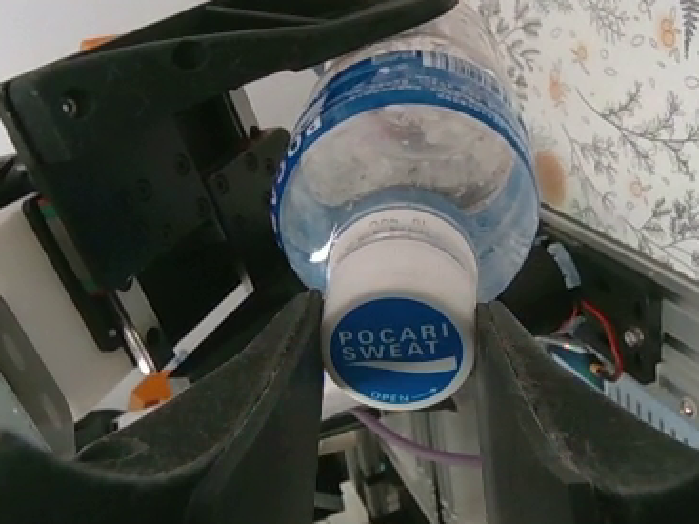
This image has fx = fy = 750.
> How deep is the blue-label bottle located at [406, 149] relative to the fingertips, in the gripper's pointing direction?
~3.4 cm
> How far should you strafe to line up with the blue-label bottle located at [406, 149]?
right by 0.1 cm
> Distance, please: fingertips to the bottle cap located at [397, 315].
~1.6 cm
